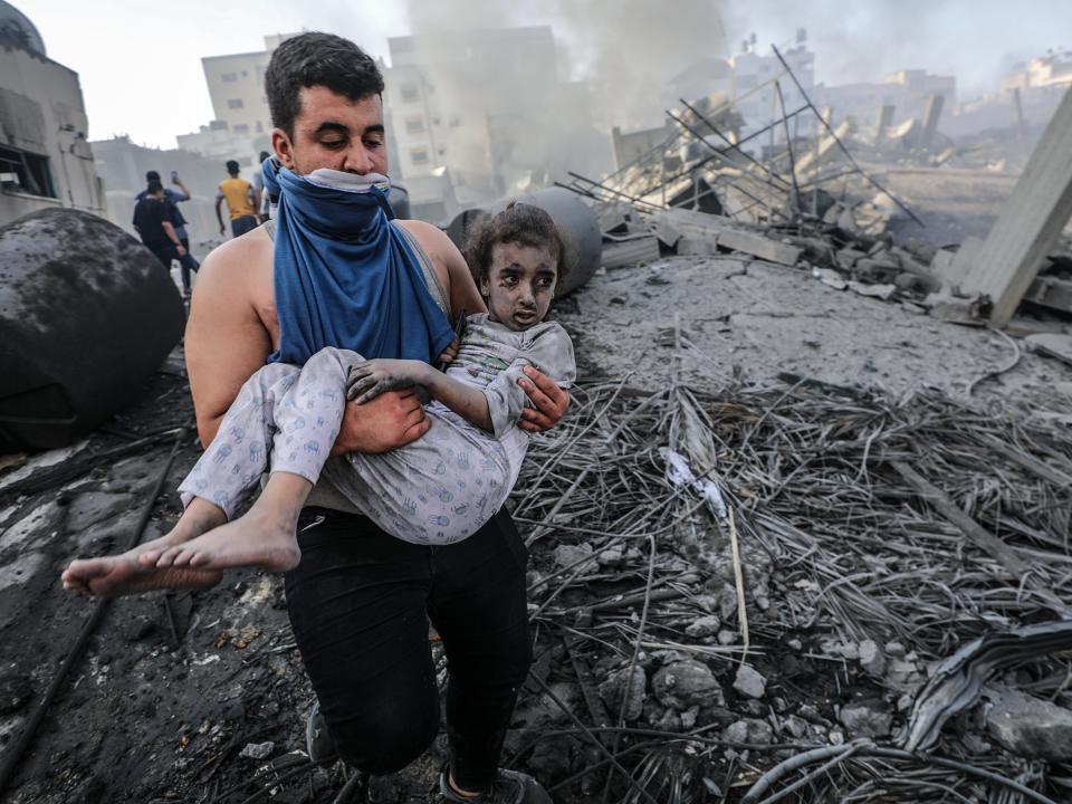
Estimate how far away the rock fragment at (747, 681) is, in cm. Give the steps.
Edge pixels: (749, 664), (749, 698)
Actual size ≈ 14.1 cm
Size in the image = 698 − 664 = 34 px
Focal length ≈ 540 px
Depth = focal length × actual size ÷ size in the image = 540 × 14.1 ÷ 34 = 223.9 cm
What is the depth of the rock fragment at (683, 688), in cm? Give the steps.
Edge pixels: (651, 686), (721, 686)
Actual size ≈ 28.6 cm
Size in the image = 721 − 651 = 70 px
Depth = focal length × actual size ÷ size in the image = 540 × 28.6 ÷ 70 = 220.6 cm
